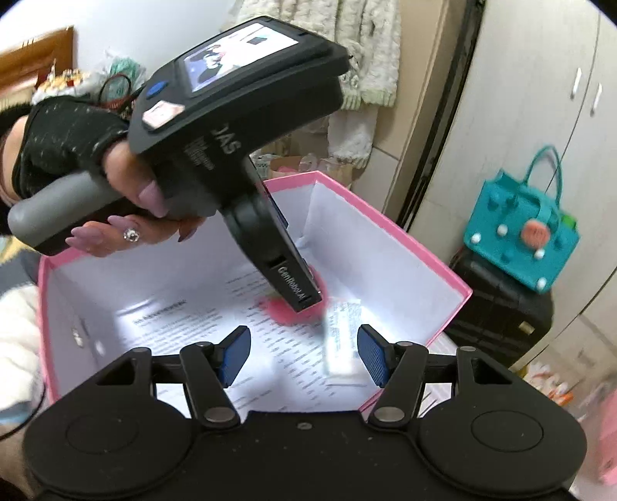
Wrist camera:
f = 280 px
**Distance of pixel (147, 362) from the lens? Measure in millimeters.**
75mm

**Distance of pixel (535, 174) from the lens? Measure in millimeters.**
581mm

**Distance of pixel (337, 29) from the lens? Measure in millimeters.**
611mm

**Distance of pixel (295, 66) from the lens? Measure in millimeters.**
81mm

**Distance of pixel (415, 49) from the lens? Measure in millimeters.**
719mm

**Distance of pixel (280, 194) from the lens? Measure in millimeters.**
287mm

